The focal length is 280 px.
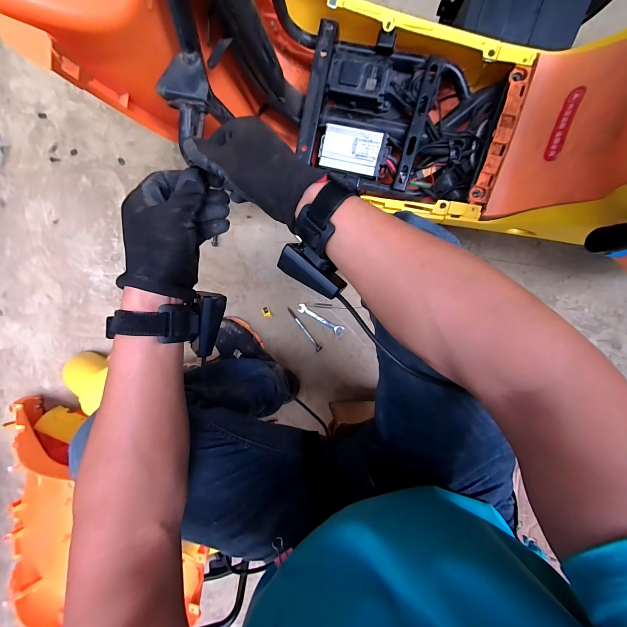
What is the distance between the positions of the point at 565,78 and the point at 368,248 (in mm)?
437

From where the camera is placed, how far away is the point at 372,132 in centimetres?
47.0

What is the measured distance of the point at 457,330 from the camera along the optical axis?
0.601 feet

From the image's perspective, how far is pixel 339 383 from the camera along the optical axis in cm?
74.9

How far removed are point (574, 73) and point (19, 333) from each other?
1.252 m

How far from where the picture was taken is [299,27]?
0.455 meters

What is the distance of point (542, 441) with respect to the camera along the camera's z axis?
165 millimetres

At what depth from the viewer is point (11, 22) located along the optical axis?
18.5 cm

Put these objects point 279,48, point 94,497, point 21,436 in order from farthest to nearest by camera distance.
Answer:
point 21,436 > point 279,48 > point 94,497

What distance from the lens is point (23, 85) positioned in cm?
71.2

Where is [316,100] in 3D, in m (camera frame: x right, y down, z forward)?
(0.005, -0.354, 0.466)

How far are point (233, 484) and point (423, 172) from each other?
0.549m

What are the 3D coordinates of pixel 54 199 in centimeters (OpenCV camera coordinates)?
(-66.5, -29.4, 72.2)

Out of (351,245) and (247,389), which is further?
(247,389)

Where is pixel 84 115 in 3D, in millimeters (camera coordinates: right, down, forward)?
(-574, -495, 704)

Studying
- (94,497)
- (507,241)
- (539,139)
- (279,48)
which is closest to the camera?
(94,497)

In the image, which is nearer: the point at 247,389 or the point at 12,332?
the point at 247,389

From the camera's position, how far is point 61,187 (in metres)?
0.720

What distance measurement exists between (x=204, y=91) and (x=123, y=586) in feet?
1.379

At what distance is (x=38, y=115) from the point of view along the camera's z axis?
2.279 ft

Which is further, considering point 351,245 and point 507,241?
point 507,241

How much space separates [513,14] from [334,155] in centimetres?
39.3

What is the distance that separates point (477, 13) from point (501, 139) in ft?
0.868
